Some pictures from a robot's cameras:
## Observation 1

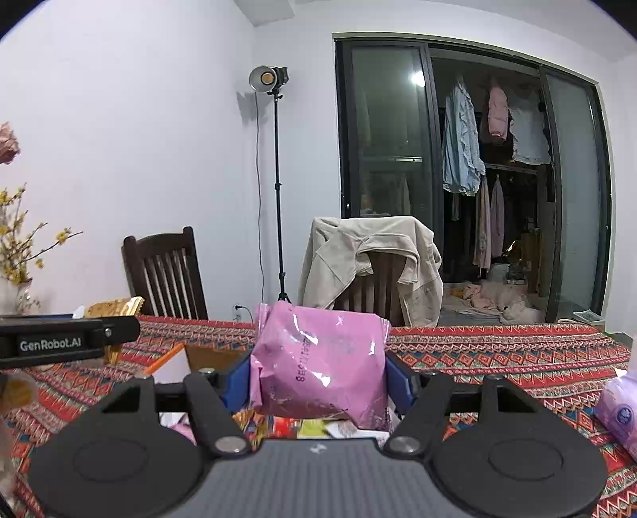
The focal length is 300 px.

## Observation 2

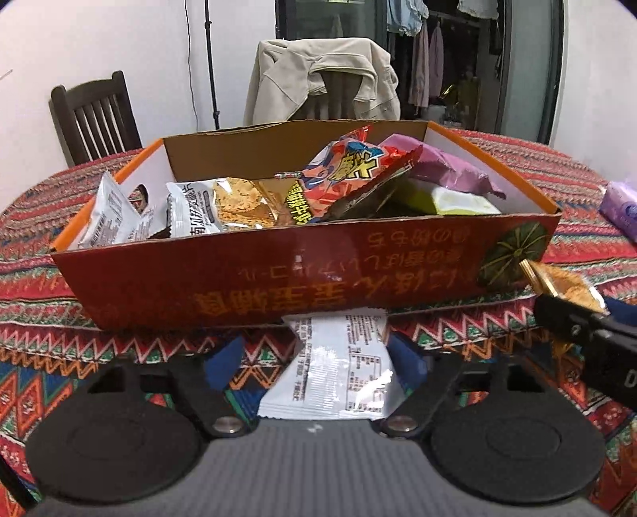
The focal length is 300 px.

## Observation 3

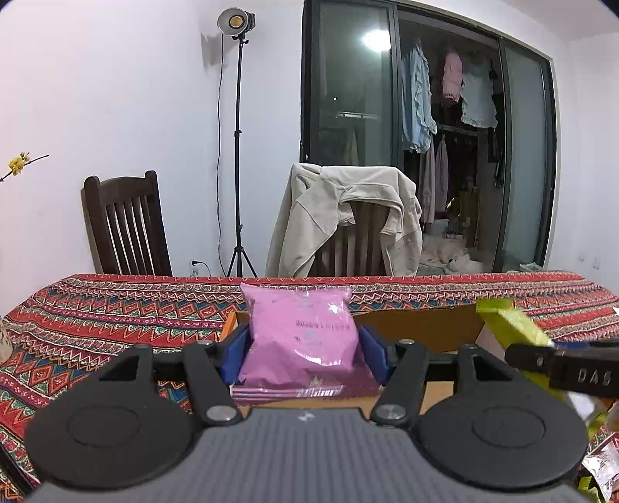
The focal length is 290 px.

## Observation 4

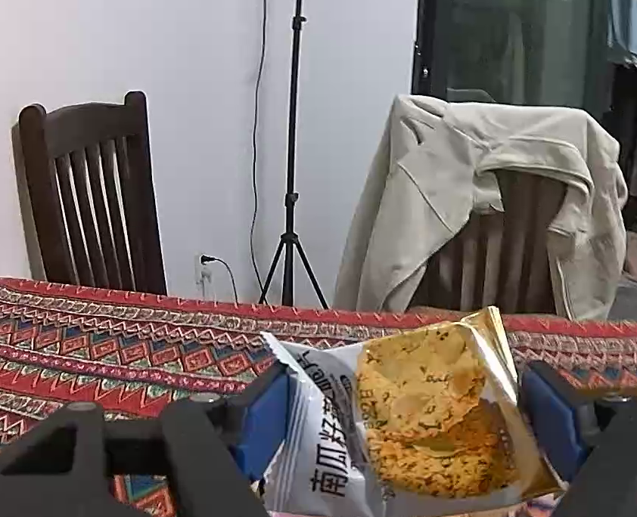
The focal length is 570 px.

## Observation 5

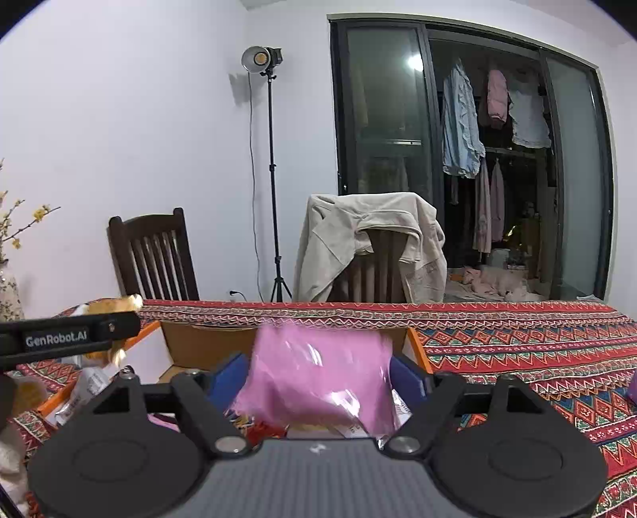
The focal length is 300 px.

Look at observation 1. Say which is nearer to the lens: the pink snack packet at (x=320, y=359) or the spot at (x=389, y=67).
the pink snack packet at (x=320, y=359)
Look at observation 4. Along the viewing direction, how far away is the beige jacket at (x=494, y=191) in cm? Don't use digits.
one hundred ten centimetres
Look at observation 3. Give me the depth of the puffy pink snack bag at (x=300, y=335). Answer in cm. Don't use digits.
thirteen centimetres
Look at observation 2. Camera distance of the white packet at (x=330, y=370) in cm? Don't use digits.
thirteen centimetres
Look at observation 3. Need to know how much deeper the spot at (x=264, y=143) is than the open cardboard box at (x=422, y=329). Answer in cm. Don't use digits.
one hundred thirty centimetres
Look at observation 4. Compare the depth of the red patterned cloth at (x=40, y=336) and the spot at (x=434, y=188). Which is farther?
the spot at (x=434, y=188)
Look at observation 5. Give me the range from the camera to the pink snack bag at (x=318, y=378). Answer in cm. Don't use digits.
twelve centimetres
